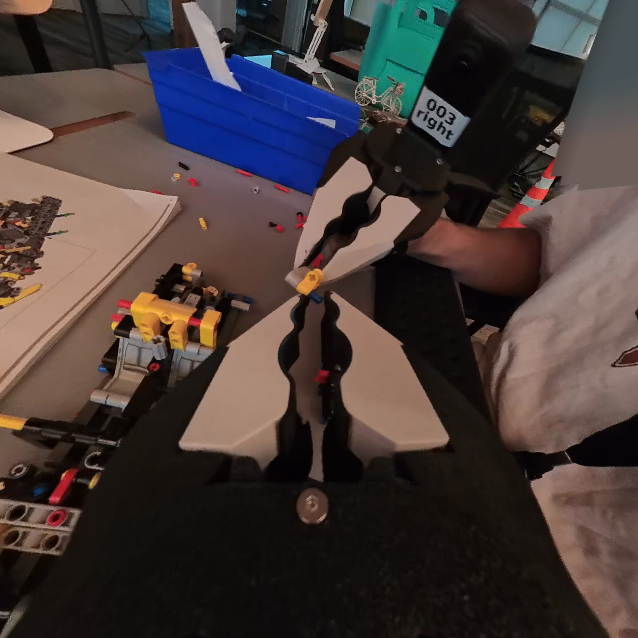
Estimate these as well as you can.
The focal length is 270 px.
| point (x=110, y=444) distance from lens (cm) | 13.1 |
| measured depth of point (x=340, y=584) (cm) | 4.1 |
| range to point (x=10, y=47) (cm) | 203.7 |
